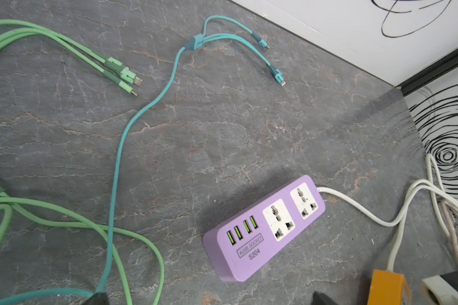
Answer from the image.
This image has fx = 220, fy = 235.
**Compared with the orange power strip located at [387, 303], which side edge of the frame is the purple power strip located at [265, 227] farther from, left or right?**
Right

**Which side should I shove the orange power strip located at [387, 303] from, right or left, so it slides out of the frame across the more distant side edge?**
Right

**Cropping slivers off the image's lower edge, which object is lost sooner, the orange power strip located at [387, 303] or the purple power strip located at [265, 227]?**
The orange power strip

